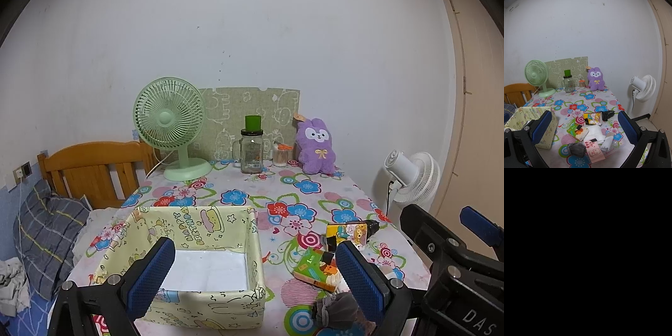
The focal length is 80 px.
> Depth estimate for the flowered tablecloth @ x=585, y=98, please. I need it in millimetres.
About 549 mm
> At what distance from the camera does the crumpled grey cloth @ x=577, y=148 appear in millimetres?
About 170 mm
> Work out how far point x=632, y=87 is from the camera's viewpoint. I need it in millimetres.
About 840 mm
> Q: distance between point x=526, y=111 and the flowered tablecloth @ x=585, y=98 in millimetres?
About 389 mm
> point x=649, y=120 vs point x=652, y=93, which is further away
Point x=649, y=120
